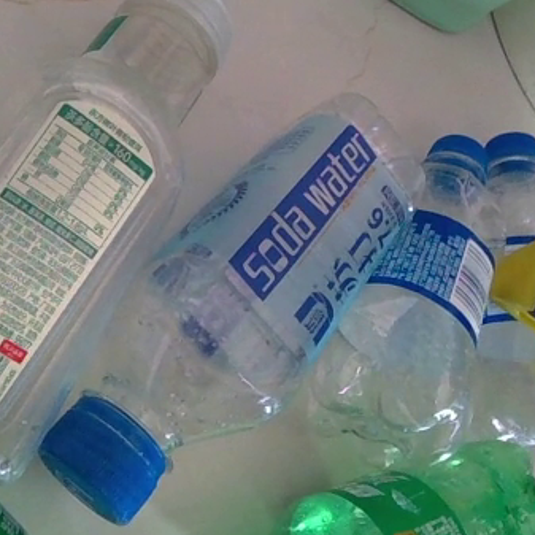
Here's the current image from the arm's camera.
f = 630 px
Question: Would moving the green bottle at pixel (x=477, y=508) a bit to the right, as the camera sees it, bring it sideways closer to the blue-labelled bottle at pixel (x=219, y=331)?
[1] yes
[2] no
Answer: [2] no

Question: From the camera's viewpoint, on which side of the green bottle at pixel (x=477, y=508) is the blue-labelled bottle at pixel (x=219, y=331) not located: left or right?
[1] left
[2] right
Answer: [2] right

